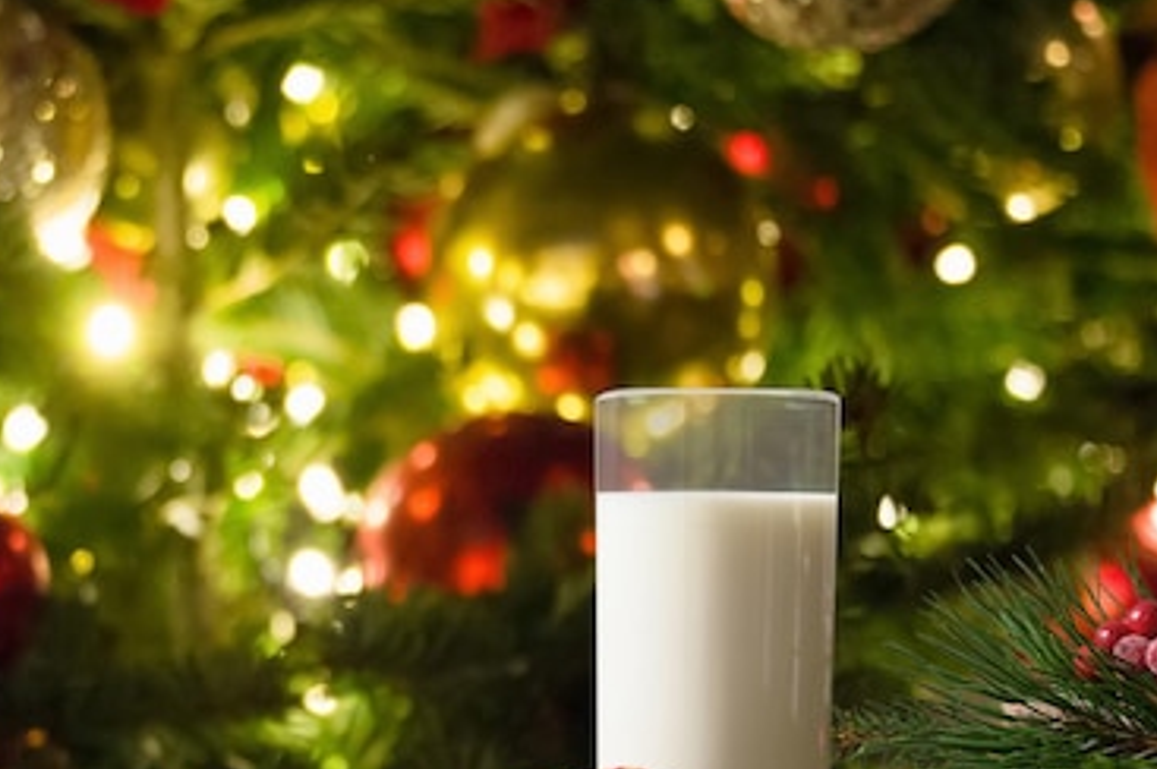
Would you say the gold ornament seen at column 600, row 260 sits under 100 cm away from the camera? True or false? false
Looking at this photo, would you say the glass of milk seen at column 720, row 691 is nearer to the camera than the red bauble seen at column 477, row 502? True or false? true
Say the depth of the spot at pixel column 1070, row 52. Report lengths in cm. about 139 cm
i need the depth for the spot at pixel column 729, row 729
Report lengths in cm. about 74 cm
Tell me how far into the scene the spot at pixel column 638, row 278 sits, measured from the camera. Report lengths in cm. about 133 cm
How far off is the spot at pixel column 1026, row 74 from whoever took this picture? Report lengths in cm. about 138 cm
